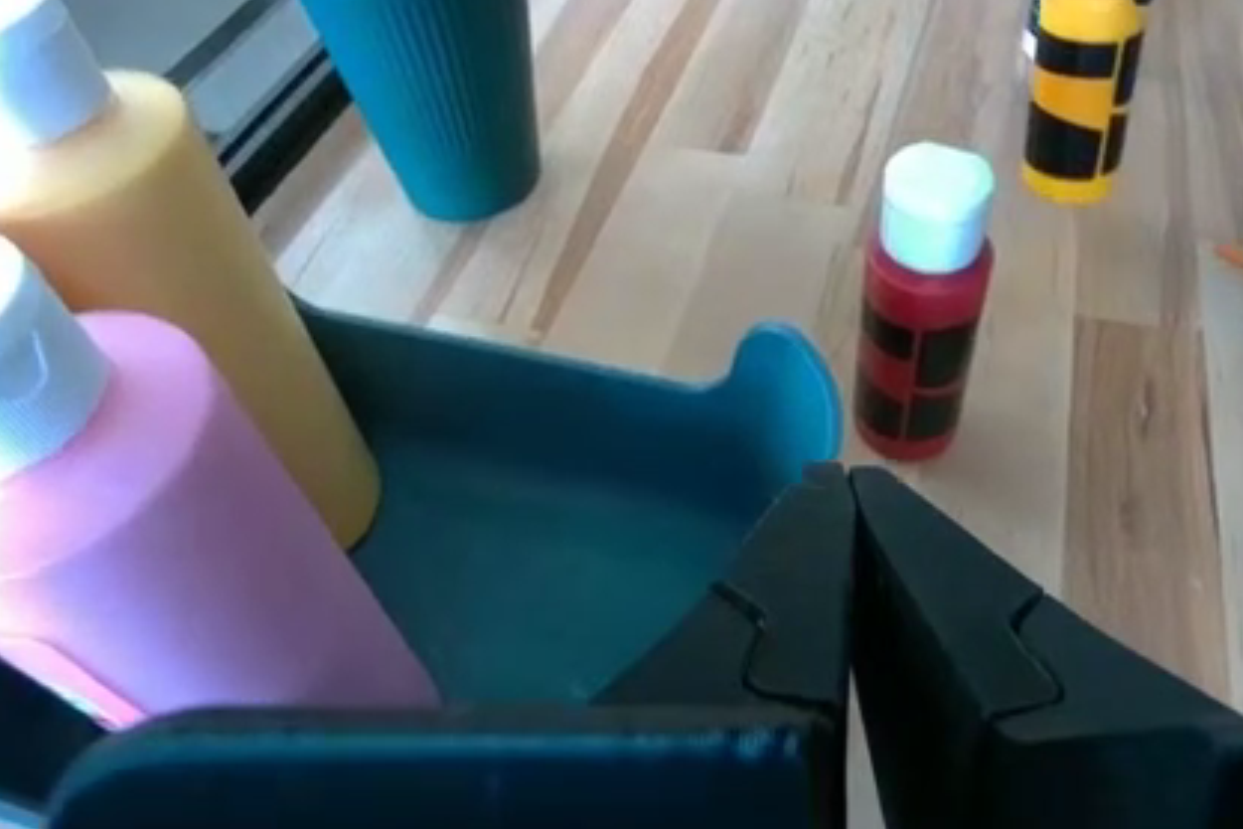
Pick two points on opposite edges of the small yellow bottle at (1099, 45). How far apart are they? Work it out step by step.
True size ≈ 3.1 cm
Opposite edges: (1040, 38), (1137, 50)
Apparent size = √((1137 - 1040)² + (50 - 38)²) = 98 px
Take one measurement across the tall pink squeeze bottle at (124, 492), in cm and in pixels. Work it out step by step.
True size ≈ 5.4 cm
Opposite edges: (18, 667), (206, 359)
Apparent size = √((206 - 18)² + (667 - 359)²) = 361 px
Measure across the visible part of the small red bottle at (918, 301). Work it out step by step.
True size ≈ 3.1 cm
Opposite edges: (866, 291), (980, 314)
Apparent size = √((980 - 866)² + (314 - 291)²) = 116 px
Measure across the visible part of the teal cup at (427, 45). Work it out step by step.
True size ≈ 6.6 cm
Opposite edges: (329, 52), (528, 39)
Apparent size = √((528 - 329)² + (52 - 39)²) = 199 px
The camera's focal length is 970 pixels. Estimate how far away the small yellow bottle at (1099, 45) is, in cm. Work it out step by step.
Distance = focal length × true size / apparent size = 970 × 3.1 / 98 = 30.7 cm
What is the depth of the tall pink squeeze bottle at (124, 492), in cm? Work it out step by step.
Distance = focal length × true size / apparent size = 970 × 5.4 / 361 = 14.5 cm
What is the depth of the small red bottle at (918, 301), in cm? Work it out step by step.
Distance = focal length × true size / apparent size = 970 × 3.1 / 116 = 25.9 cm
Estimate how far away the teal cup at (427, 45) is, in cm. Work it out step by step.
Distance = focal length × true size / apparent size = 970 × 6.6 / 199 = 32.2 cm
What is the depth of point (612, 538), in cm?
28.2
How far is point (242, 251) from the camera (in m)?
0.215
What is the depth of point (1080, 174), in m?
0.332
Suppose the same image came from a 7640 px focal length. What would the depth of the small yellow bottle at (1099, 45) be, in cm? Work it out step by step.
Distance = focal length × true size / apparent size = 7640 × 3.1 / 98 = 241.7 cm
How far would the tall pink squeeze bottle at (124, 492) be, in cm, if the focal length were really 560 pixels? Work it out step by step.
Distance = focal length × true size / apparent size = 560 × 5.4 / 361 = 8.4 cm
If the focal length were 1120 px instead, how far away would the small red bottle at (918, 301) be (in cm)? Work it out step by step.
Distance = focal length × true size / apparent size = 1120 × 3.1 / 116 = 29.9 cm
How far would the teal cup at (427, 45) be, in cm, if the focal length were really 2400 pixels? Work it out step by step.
Distance = focal length × true size / apparent size = 2400 × 6.6 / 199 = 79.6 cm
